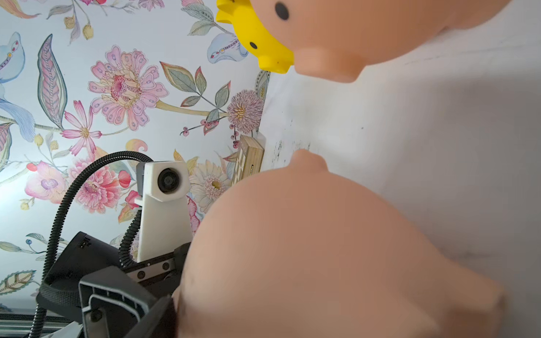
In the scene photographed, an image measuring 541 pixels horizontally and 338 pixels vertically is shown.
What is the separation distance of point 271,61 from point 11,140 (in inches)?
23.23

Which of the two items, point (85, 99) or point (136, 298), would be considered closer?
point (136, 298)

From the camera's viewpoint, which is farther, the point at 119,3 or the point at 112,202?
the point at 112,202

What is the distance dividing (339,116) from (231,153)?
1.383 feet

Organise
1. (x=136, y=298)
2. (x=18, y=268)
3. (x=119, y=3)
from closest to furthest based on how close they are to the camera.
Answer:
(x=136, y=298), (x=119, y=3), (x=18, y=268)

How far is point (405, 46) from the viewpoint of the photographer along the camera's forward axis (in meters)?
0.103

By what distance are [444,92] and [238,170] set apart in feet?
1.339

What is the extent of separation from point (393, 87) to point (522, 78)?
0.060 metres

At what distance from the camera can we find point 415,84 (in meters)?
0.127

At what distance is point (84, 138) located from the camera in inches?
20.01

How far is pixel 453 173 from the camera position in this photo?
0.101m

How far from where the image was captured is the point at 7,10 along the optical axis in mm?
427

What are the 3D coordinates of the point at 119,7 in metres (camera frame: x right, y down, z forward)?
(-0.292, -0.291, 0.466)

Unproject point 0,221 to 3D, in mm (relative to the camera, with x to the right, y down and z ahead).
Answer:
(-600, 110, 516)

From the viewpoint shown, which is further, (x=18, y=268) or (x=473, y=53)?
(x=18, y=268)

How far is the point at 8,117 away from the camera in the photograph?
46.9cm

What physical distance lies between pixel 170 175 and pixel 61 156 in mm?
476

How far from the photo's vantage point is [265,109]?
1.565 feet

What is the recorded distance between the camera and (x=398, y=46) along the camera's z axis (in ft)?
0.333

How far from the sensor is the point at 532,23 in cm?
8.5

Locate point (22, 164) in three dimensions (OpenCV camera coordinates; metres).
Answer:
(-0.526, -0.007, 0.495)

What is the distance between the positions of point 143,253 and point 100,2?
495 millimetres

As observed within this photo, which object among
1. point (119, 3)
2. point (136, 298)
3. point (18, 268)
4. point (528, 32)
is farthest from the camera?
point (18, 268)
